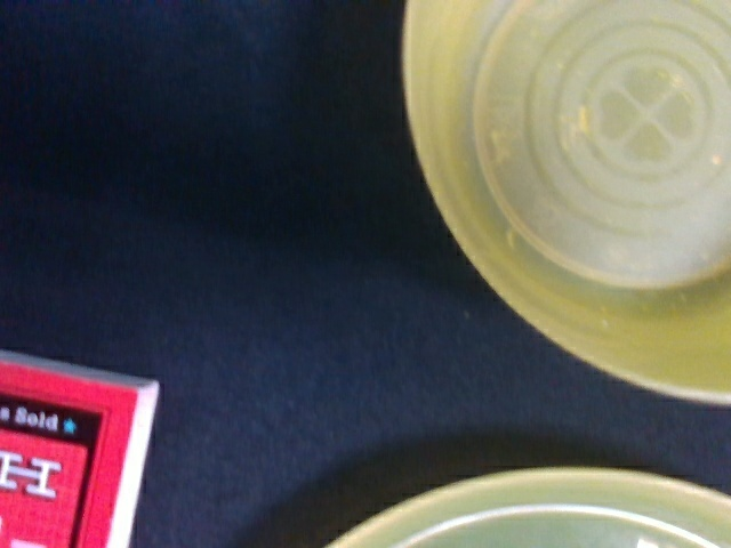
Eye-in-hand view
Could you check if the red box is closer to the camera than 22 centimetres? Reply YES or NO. YES
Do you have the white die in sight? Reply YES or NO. NO
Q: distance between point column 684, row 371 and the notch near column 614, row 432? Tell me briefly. I don't see any notch in this image.
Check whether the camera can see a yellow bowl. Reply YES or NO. YES
